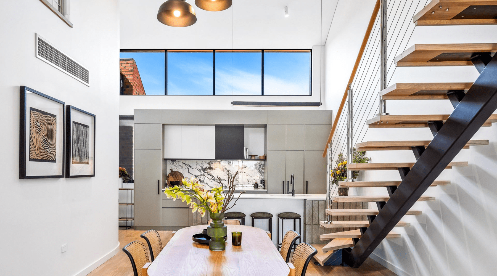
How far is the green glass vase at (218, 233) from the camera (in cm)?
264.5
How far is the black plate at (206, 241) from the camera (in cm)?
286.9
